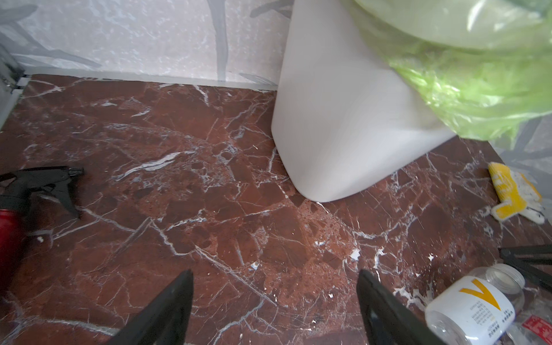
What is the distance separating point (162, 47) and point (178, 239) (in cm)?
35.9

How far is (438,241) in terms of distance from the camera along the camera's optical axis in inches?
14.96

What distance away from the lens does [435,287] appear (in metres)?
0.336

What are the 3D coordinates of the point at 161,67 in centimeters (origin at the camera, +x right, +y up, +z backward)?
(-25.1, 21.4, -42.7)

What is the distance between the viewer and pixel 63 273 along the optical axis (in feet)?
0.786

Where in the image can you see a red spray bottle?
(9,233)

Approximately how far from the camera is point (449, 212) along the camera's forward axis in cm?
42.0

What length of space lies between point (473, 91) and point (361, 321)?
304 millimetres

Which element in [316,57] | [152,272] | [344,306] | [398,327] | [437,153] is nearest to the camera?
[398,327]

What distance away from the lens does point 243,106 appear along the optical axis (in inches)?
16.88

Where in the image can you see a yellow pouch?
(510, 191)

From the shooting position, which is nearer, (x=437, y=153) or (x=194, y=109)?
(x=194, y=109)

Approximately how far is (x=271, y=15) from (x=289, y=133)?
0.805 ft

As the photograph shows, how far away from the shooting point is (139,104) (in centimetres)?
37.3

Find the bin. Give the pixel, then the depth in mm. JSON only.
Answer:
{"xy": [343, 119], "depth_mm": 188}

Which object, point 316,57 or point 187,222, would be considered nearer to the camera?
point 316,57

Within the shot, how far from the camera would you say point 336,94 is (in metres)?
0.186

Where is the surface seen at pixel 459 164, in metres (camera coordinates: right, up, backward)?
(0.480, 0.019, -0.502)

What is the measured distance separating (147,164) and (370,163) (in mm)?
338

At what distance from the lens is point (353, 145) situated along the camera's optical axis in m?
0.199
